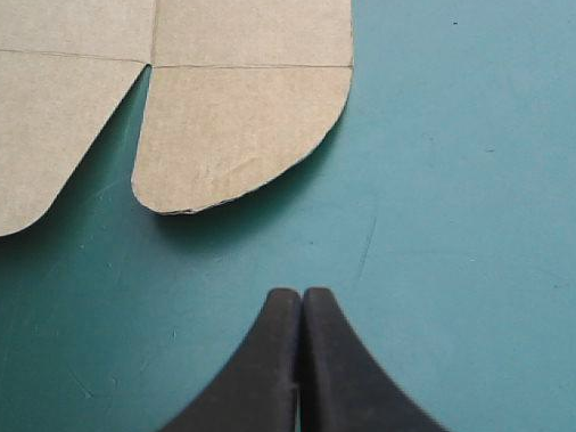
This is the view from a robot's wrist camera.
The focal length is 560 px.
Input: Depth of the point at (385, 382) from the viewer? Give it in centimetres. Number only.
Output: 8.5
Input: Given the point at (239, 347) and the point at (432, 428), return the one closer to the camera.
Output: point at (432, 428)
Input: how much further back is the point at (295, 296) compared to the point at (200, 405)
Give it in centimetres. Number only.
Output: 3.7
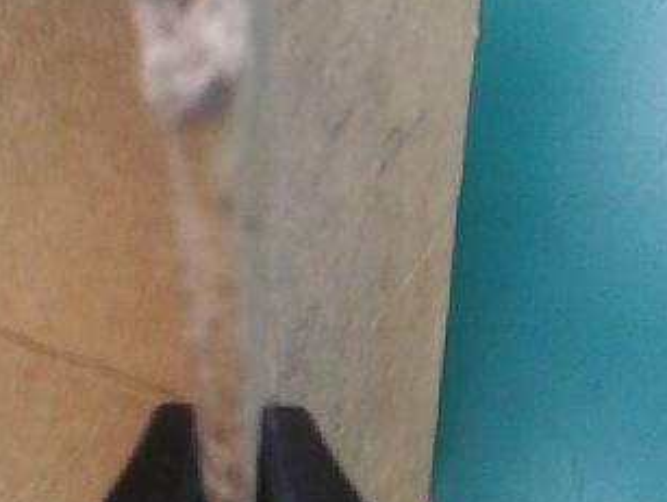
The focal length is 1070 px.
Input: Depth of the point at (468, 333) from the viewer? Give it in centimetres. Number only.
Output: 25.2
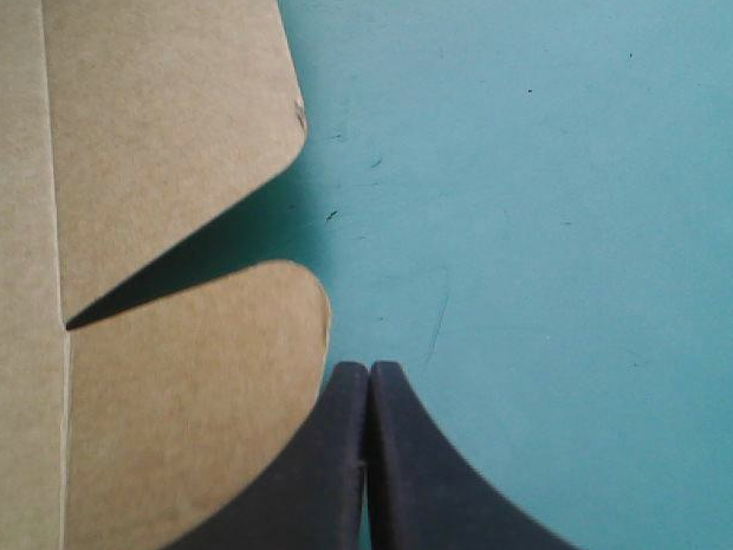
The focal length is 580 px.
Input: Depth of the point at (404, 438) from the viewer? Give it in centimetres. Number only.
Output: 8.9
